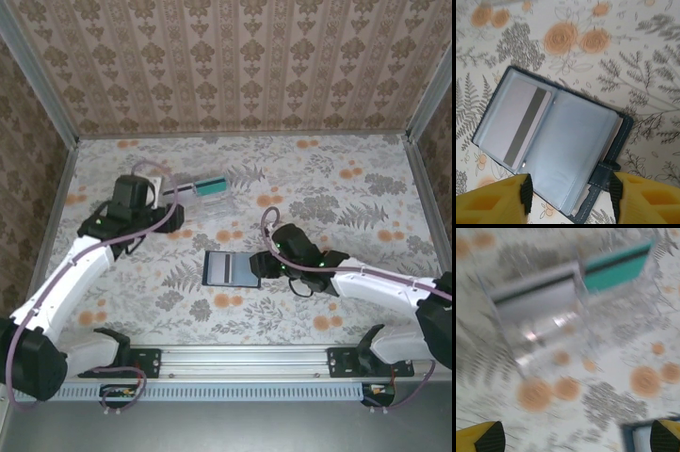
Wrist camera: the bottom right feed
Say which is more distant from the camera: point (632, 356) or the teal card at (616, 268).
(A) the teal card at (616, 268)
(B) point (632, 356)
B

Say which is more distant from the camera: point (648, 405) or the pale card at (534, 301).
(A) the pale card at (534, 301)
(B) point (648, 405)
B

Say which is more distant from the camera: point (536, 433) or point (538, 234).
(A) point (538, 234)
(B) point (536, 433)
A

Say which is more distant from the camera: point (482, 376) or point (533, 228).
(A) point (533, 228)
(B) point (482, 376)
A

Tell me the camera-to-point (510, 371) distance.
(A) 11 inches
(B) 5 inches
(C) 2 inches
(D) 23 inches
A

